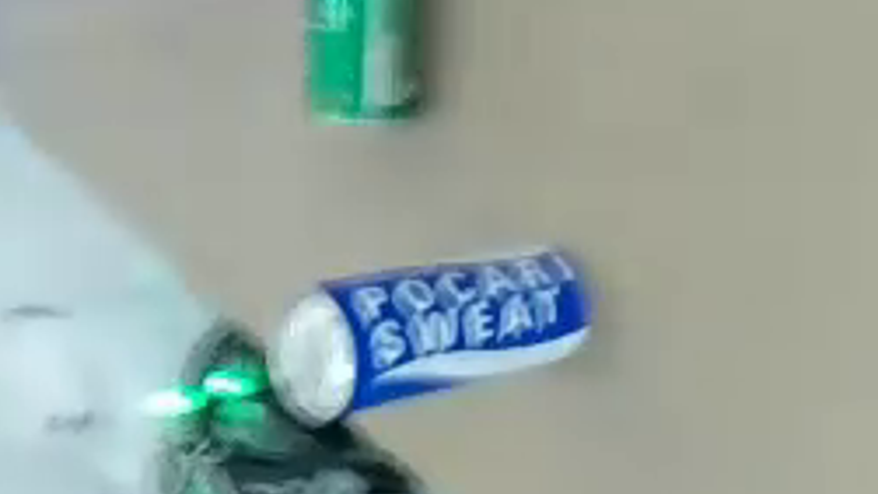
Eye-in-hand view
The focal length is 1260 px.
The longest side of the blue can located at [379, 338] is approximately 14.1 cm.
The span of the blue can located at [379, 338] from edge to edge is 4.9 cm.
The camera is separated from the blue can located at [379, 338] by 47.3 cm.
